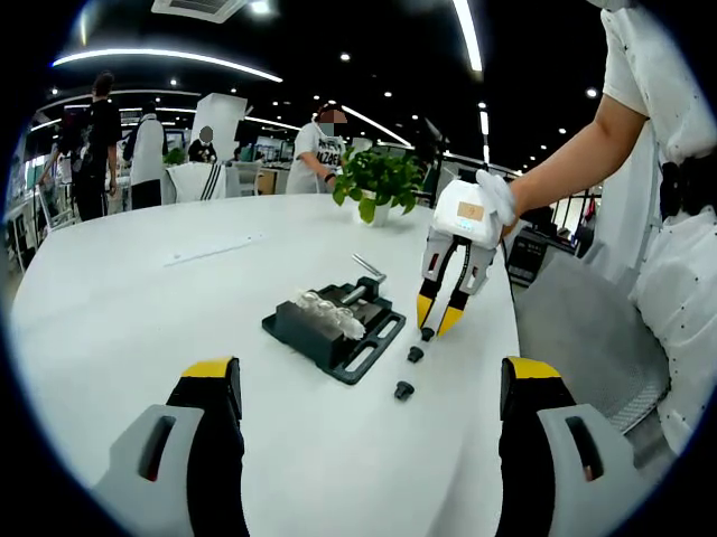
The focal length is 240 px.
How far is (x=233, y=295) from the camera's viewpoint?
1.062 ft

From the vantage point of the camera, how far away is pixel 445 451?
154 millimetres

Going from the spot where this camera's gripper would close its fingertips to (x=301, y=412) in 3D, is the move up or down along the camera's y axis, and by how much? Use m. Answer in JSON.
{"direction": "down", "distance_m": 0.080}

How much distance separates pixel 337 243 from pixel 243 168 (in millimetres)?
2561

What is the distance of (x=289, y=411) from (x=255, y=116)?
590.0 cm

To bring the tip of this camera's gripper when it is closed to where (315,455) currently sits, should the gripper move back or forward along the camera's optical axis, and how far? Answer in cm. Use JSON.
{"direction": "forward", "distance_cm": 2.2}

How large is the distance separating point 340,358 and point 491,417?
7.31 inches

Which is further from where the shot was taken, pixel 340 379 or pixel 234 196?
pixel 234 196

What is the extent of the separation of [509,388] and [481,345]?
0.287 m

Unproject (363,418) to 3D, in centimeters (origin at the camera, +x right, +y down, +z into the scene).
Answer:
(-0.2, 14.8, 18.5)

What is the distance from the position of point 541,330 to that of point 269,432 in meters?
0.411

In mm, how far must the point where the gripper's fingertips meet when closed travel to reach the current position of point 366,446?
108

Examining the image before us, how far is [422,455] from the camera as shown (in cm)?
15.0

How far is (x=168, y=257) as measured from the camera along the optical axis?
37.2 cm

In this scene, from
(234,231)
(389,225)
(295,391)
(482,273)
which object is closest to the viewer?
(295,391)

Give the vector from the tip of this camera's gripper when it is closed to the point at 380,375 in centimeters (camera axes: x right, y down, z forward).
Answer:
(1.3, 7.1, 12.8)

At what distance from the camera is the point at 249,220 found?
70.5 cm

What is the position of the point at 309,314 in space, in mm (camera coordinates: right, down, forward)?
(-61, 59, 249)

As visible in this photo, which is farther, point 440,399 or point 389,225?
point 389,225

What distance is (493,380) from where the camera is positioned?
0.824 ft

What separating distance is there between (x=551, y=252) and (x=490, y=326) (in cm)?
258.8

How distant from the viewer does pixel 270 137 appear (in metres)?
4.750

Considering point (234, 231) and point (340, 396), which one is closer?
point (340, 396)

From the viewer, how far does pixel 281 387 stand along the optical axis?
0.650 feet

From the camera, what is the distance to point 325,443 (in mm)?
152

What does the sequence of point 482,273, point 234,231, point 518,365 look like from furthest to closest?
point 234,231 > point 482,273 > point 518,365

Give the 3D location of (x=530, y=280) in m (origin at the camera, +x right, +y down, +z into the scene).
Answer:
(1.971, 0.235, 2.336)
